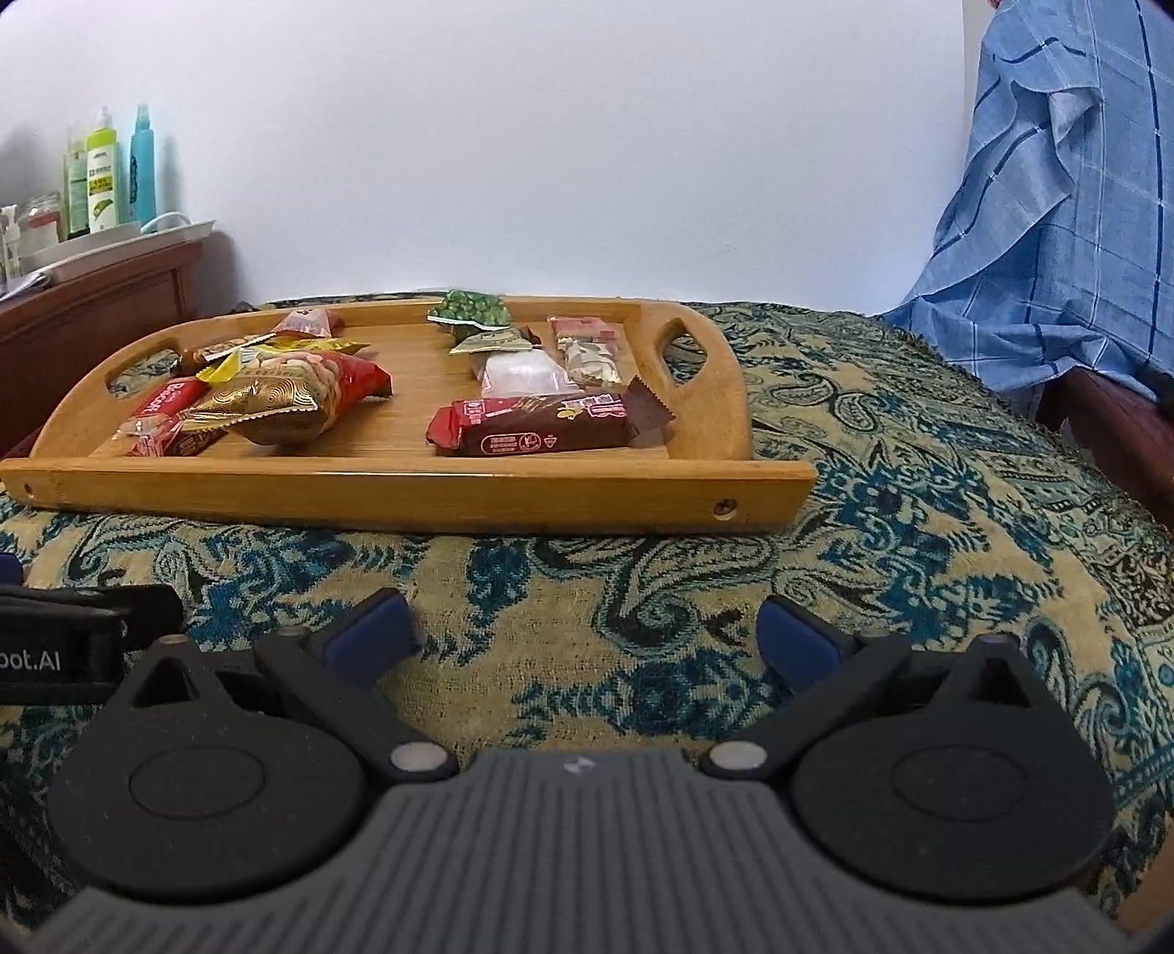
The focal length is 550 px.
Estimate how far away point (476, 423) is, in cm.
20.1
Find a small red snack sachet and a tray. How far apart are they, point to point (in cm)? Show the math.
Small red snack sachet: pixel (540, 422), depth ~ 20.8 cm
Tray: pixel (368, 475), depth ~ 16.3 cm
Gap across the image ~ 5.5 cm
Depth gap = 20.8 - 16.3 = 4.5 cm
Distance = sqrt(gap across the image**2 + depth gap**2) = sqrt(5.5**2 + 4.5**2) = 7.1 cm
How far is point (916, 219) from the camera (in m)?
0.592
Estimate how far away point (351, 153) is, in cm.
54.8
